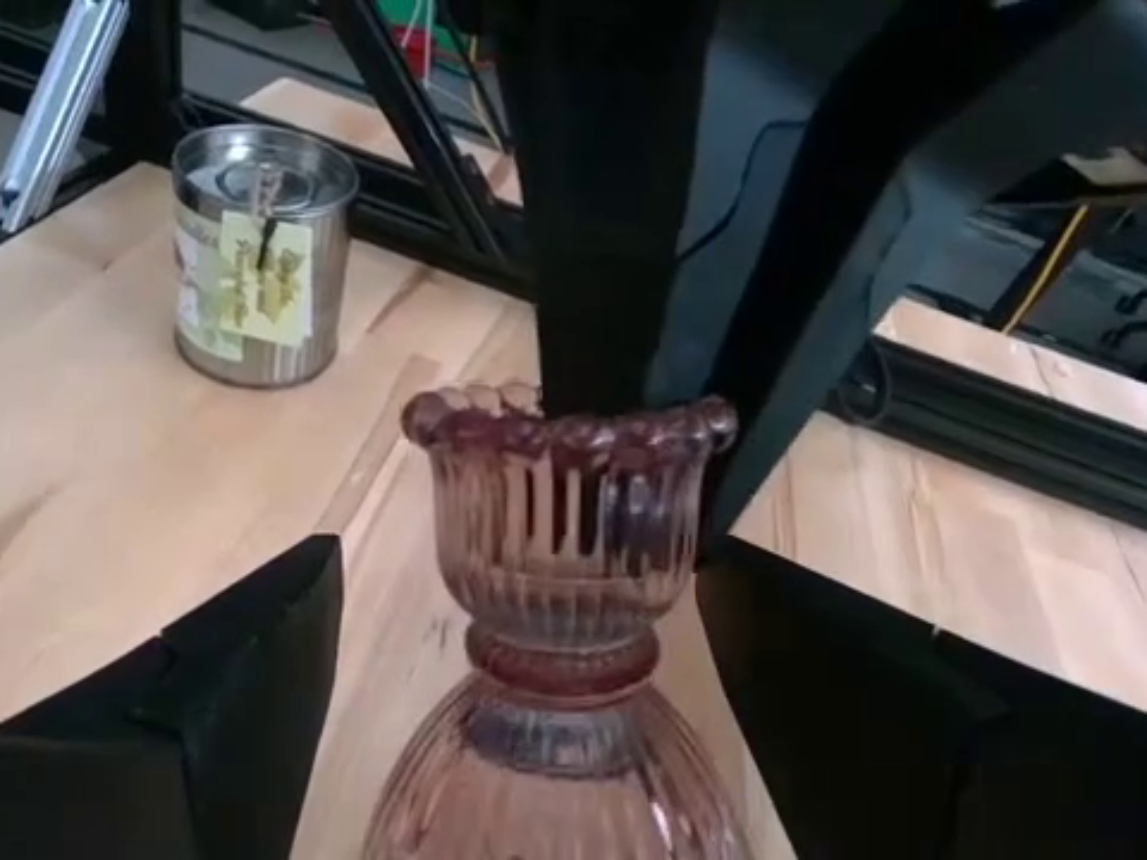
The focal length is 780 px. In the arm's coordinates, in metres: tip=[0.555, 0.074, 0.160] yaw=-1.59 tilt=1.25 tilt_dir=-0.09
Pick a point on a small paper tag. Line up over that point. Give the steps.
Small paper tag: at (264, 299)
Going straight down, the gripper lands at: (537, 563)
Offset right in the image ≈ -0.074 m
Offset up in the image ≈ 0.200 m
Image right, in the arm's axes = (cos(yaw), sin(yaw)) = (cos(-1.59), sin(-1.59)) = (-0.019, -1.000)
Image up, in the arm's axes = (-sin(yaw), cos(yaw)) = (1.000, -0.019)
Move = offset right × image right + offset up × image up = -0.074 × (-0.019, -1.000) + 0.200 × (1.000, -0.019) = (0.201, 0.070) m
New position = tip + move = (0.555, 0.074) + (0.201, 0.070) = (0.756, 0.144) m
Length of the move = √(0.201² + 0.070²) = 0.213 m
Lined up before moving (within 0.02 m)? 0.213 ≥ 0.02, so no
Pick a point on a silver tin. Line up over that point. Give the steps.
Silver tin: at (259, 170)
Going straight down, the gripper lands at: (537, 563)
Offset right in the image ≈ -0.086 m
Offset up in the image ≈ 0.236 m
Image right, in the arm's axes = (cos(yaw), sin(yaw)) = (cos(-1.59), sin(-1.59)) = (-0.019, -1.000)
Image up, in the arm's axes = (-sin(yaw), cos(yaw)) = (1.000, -0.019)
Move = offset right × image right + offset up × image up = -0.086 × (-0.019, -1.000) + 0.236 × (1.000, -0.019) = (0.238, 0.082) m
New position = tip + move = (0.555, 0.074) + (0.238, 0.082) = (0.793, 0.156) m
Length of the move = √(0.238² + 0.082²) = 0.252 m
Lined up before moving (within 0.02 m)? 0.252 ≥ 0.02, so no
